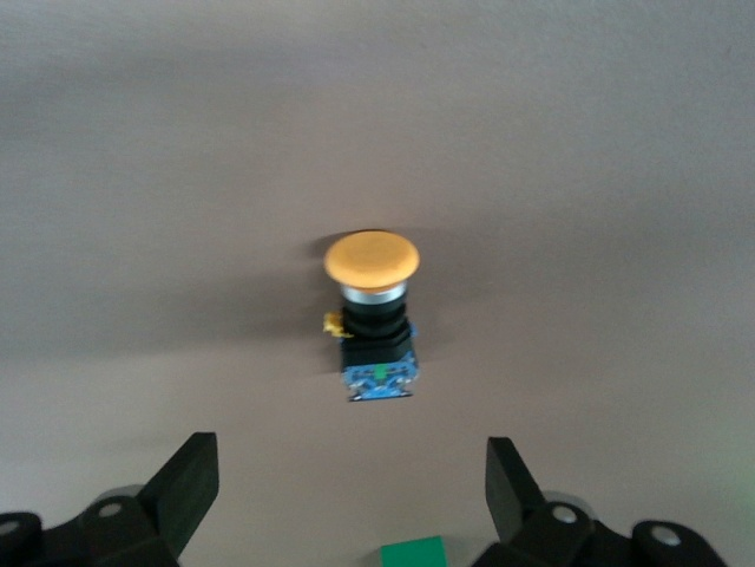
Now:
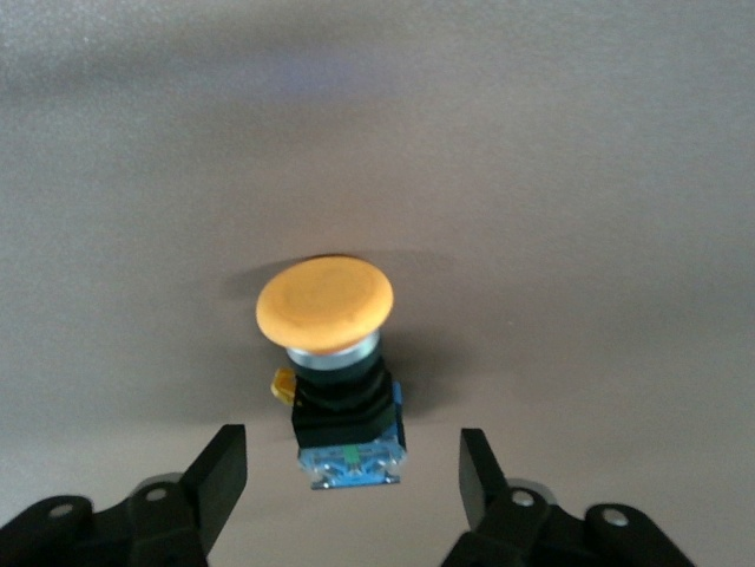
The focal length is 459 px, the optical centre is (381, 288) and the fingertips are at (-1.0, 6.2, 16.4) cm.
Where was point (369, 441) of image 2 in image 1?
[395, 361]
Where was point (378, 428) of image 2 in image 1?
[401, 351]
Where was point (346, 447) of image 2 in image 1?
[377, 366]
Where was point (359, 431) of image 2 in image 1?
[388, 353]
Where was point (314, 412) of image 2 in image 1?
[358, 339]
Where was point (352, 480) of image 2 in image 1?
[378, 393]
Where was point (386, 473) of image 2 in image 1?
[402, 388]
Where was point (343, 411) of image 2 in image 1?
[379, 338]
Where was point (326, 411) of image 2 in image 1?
[366, 338]
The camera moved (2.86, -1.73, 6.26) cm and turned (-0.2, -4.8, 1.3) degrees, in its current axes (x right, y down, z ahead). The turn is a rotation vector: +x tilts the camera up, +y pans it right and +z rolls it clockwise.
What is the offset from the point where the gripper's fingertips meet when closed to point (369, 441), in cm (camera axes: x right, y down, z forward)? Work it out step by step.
In image 1: (395, 361)
Lens distortion: small
With the camera's turn undone = (395, 361) rotated by (0.2, 4.8, -1.3) degrees = (435, 359)
Parallax in y = 359 - 441 = -82 px
Pixels from centre = 359 - 288 = 71 px
Depth = (focal length · move down - pixels from centre · move ahead) / parallax = (459 · (-1.73) - 71 · 6.26) / (-82) = (-794.07 - 444.46) / (-82) = -1238.53 / (-82) = 15.1 cm
Right of the camera = (x - centre x) · depth / focal length = (369 - 381) · 15.1 / 459 = -0.4 cm
Down from the camera = (y - centre y) · depth / focal length = (441 - 288) · 15.1 / 459 = 5.0 cm
Offset = (right, down, depth) - fingertips = (-0.4, 5.0, 15.1) - (-1.0, 6.2, 16.4) = (0.6, -1.2, -1.3) cm
If I closed now, would that point be between the fingertips? maybe
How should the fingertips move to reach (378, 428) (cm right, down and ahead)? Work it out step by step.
In image 1: (401, 351)
Lens distortion: small
With the camera's turn undone = (401, 351) rotated by (0.2, 4.8, -1.3) degrees = (441, 349)
Parallax in y = 349 - 428 = -79 px
Pixels from centre = 349 - 288 = 61 px
Depth = (focal length · move down - pixels from centre · move ahead) / parallax = (459 · (-1.73) - 61 · 6.26) / (-79) = (-794.07 - 381.86) / (-79) = -1175.93 / (-79) = 14.9 cm
Right of the camera = (x - centre x) · depth / focal length = (378 - 381) · 14.9 / 459 = -0.1 cm
Down from the camera = (y - centre y) · depth / focal length = (428 - 288) · 14.9 / 459 = 4.5 cm
Offset = (right, down, depth) - fingertips = (-0.1, 4.5, 14.9) - (-1.0, 6.2, 16.4) = (0.9, -1.7, -1.5) cm
If I closed now, would that point be between the fingertips? maybe
